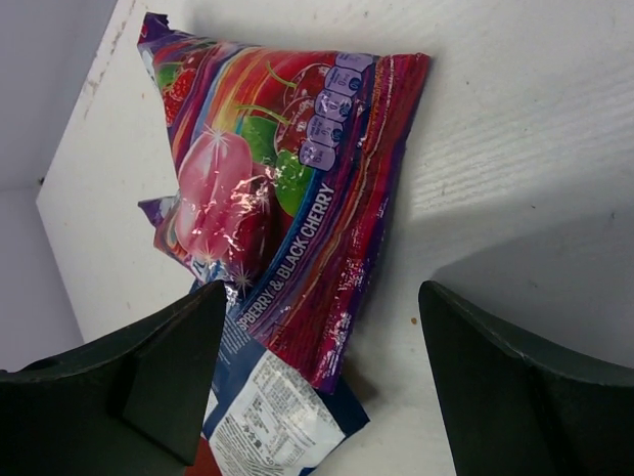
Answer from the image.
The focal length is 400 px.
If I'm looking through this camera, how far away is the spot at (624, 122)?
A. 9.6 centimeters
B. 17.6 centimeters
A. 9.6 centimeters

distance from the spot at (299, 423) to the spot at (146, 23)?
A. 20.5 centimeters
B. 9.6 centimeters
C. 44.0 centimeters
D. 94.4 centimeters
A. 20.5 centimeters

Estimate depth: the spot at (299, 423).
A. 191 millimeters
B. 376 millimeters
A. 191 millimeters

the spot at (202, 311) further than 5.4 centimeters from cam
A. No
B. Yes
B. Yes

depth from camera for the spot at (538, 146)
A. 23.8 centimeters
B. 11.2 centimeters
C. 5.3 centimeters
B. 11.2 centimeters

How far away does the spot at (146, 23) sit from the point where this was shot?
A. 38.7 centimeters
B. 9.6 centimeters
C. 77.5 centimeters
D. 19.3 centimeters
D. 19.3 centimeters

